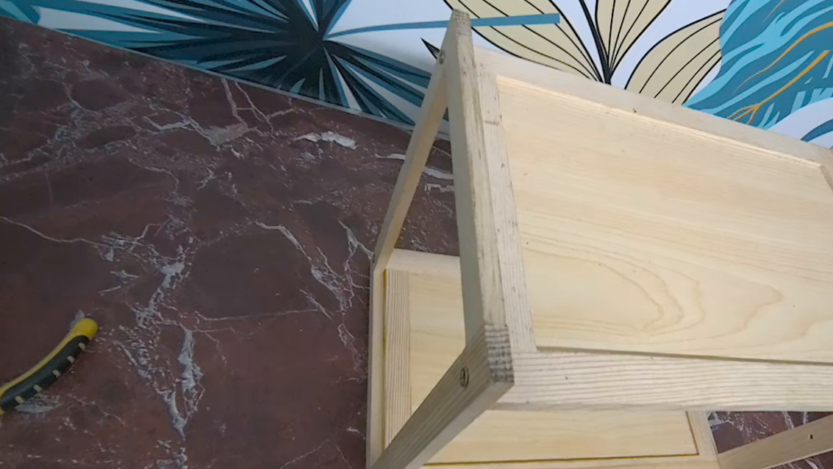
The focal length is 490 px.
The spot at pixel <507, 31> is 4.5 inches above the work surface.
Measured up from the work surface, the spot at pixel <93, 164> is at 0.0 inches.
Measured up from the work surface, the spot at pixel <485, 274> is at 9.0 inches.
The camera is 14.6 inches above the work surface.
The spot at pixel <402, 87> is 1.0 inches above the work surface.
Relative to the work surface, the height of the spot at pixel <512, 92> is 8.5 inches.
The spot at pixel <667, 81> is 4.7 inches above the work surface.
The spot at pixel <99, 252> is 0.0 inches above the work surface.
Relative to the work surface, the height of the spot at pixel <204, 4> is 1.9 inches.
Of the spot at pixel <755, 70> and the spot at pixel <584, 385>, the spot at pixel <584, 385> is higher.
